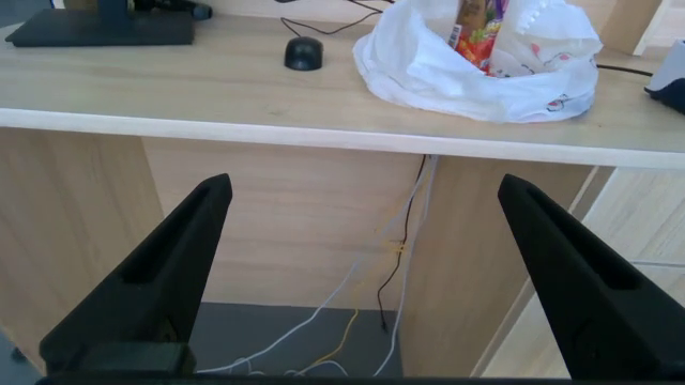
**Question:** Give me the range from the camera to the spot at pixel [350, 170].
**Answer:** 34.8 in.

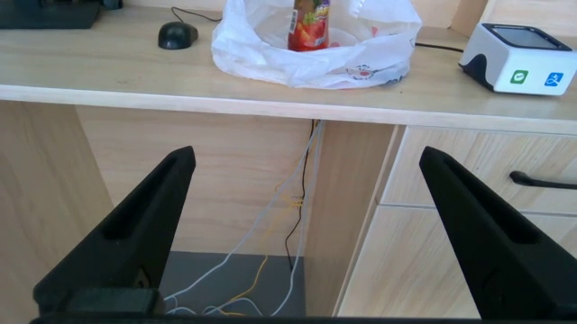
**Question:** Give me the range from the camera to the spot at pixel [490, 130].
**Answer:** 14.0 in.

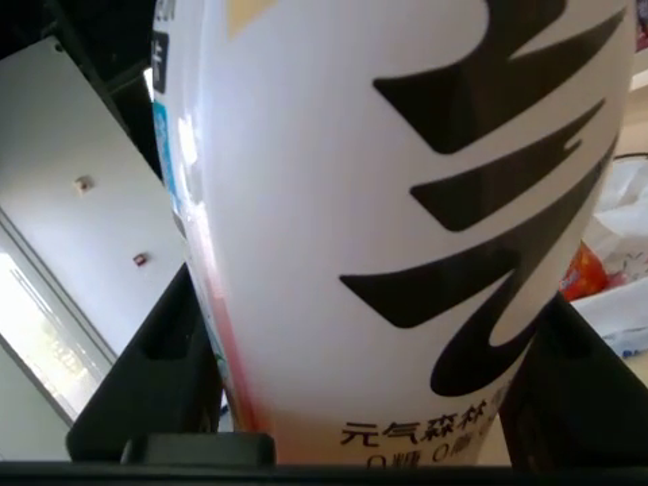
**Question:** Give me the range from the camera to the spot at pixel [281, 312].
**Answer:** 2.4 in.

